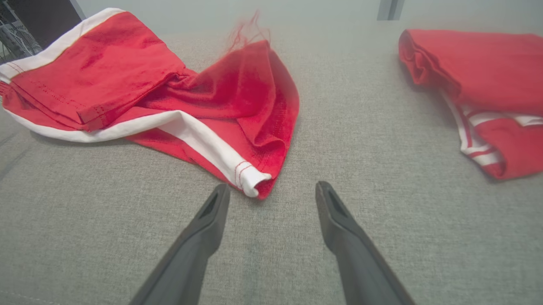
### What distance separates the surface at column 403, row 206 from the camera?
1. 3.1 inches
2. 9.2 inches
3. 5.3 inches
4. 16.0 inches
3.

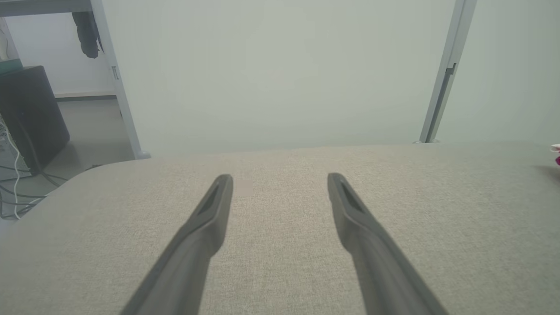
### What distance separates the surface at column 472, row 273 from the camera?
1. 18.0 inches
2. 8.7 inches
2.

